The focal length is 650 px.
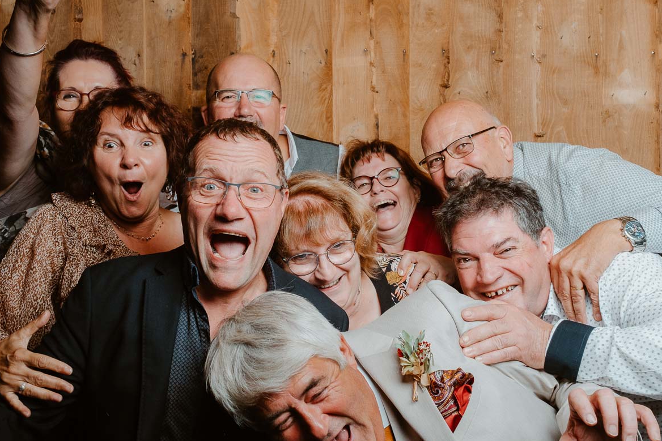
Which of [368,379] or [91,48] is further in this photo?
[91,48]

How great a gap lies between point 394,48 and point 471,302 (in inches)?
78.5

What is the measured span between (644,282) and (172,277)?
4.58 ft

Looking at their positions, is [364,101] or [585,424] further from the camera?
[364,101]

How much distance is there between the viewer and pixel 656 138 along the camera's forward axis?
3.39 metres

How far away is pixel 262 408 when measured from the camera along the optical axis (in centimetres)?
156

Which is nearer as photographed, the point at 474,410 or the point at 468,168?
the point at 474,410

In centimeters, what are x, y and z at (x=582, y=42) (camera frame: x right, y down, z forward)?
(134, -95, 340)

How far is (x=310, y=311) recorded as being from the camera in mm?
1685

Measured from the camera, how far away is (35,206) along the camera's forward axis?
8.23 feet

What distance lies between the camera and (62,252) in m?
2.17

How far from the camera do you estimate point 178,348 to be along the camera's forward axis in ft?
6.01

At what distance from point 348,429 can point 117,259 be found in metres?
0.87

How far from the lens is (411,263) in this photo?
8.31 feet

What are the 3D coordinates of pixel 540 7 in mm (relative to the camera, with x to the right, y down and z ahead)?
(1119, -1138, 3406)

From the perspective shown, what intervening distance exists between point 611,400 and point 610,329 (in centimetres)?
44

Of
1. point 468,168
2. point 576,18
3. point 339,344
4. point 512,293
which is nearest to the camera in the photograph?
point 339,344

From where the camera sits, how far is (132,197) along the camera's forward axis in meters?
2.33

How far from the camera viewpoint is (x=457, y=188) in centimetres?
251

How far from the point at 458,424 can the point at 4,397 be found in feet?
3.98

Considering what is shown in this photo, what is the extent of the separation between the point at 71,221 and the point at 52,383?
0.67 meters

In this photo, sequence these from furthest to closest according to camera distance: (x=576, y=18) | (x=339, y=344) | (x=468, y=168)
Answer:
1. (x=576, y=18)
2. (x=468, y=168)
3. (x=339, y=344)

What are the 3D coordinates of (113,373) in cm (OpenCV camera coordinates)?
(-60, 42, 179)
